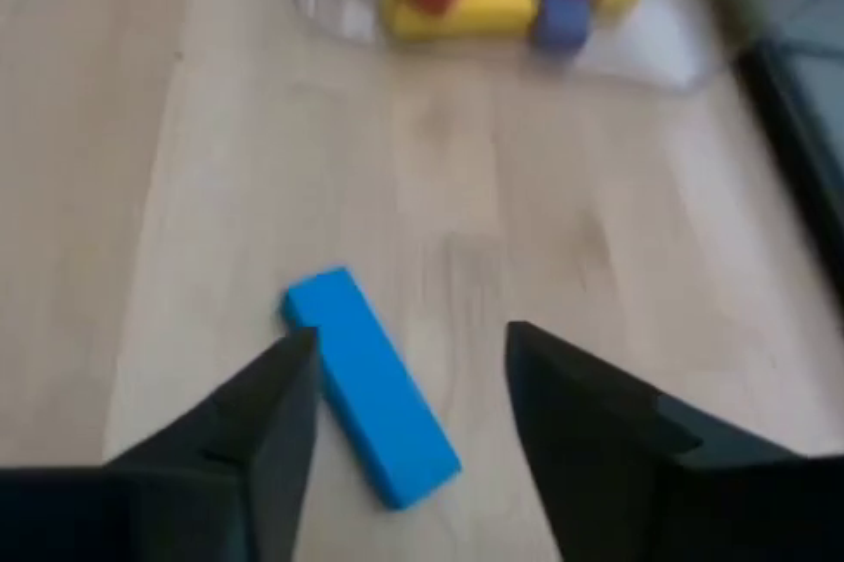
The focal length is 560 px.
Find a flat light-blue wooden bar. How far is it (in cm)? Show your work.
Position in the image: (369, 388)
Opposite edges: (311, 275), (426, 494)
Size in pixels = √((426 − 311)² + (494 − 275)²) = 247 px
Real size ≈ 7.7 cm
Depth = focal length × real size ÷ size in pixels = 560 × 7.7 ÷ 247 = 17.5 cm
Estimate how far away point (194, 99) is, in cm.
22.3
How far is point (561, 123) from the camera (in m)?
0.266
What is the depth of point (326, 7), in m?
0.263
